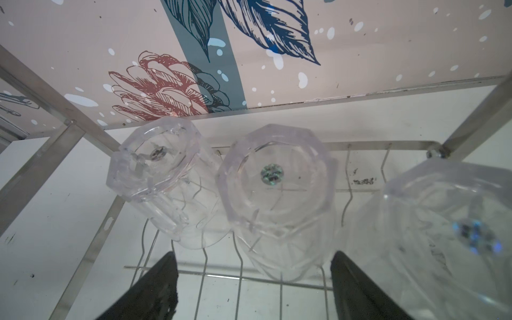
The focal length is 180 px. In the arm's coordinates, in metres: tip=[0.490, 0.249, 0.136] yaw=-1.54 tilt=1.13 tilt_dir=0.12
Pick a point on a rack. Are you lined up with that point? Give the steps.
Rack: at (43, 166)
Going straight down, the gripper lands at: (274, 281)
Gap right in the picture ~ -0.158 m
Gap up in the picture ~ 0.061 m
Picture right, in the arm's axes = (cos(yaw), sin(yaw)) = (cos(-1.54), sin(-1.54)) = (0.031, -1.000)
Picture up, in the arm's axes = (-sin(yaw), cos(yaw)) = (1.000, 0.031)
Move = gap right * picture right + gap up * picture up = -0.158 * (0.031, -1.000) + 0.061 * (1.000, 0.031) = (0.056, 0.160) m
Goal = tip + move = (0.490, 0.249) + (0.056, 0.160) = (0.546, 0.409) m
Distance to move = sqrt(0.056**2 + 0.160**2) = 0.170 m
Lined up (within 0.02 m)? 0.170 >= 0.02, so no
